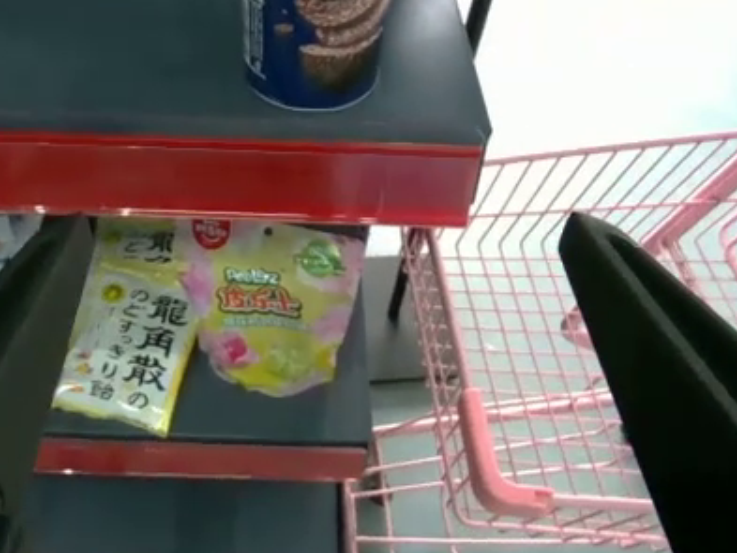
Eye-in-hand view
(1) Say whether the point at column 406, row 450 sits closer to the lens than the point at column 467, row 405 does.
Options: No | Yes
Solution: No
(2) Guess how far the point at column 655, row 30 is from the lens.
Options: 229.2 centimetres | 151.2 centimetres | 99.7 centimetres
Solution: 229.2 centimetres
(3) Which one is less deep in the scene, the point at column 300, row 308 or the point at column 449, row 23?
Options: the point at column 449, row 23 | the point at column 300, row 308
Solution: the point at column 449, row 23
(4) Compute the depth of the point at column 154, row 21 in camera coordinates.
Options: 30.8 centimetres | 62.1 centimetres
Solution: 30.8 centimetres
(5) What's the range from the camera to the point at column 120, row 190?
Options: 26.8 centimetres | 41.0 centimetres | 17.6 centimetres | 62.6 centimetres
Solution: 26.8 centimetres
